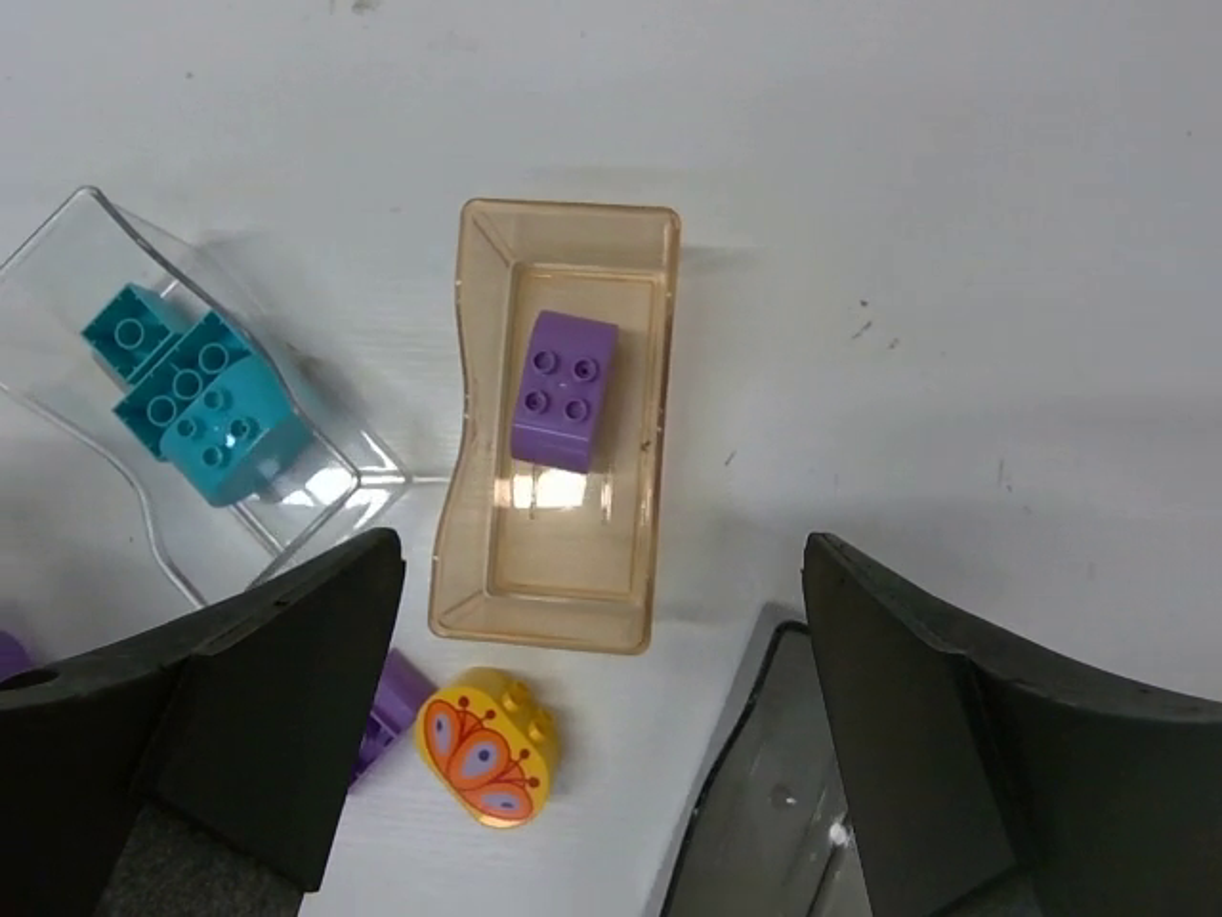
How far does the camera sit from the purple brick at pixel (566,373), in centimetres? It's about 29.1 centimetres away.
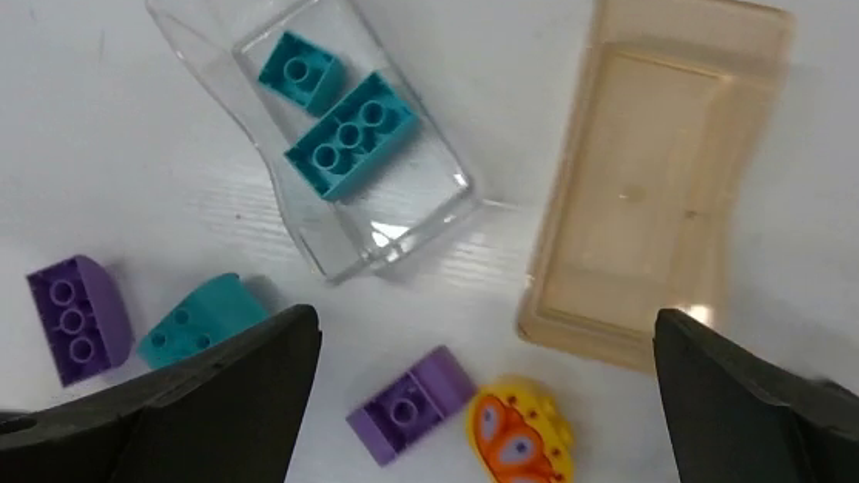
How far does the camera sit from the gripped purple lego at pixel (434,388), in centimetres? It's about 29.9 centimetres away.
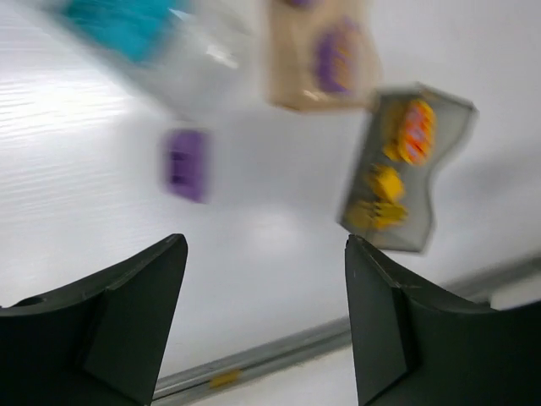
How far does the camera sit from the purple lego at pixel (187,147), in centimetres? It's about 30.6 centimetres away.
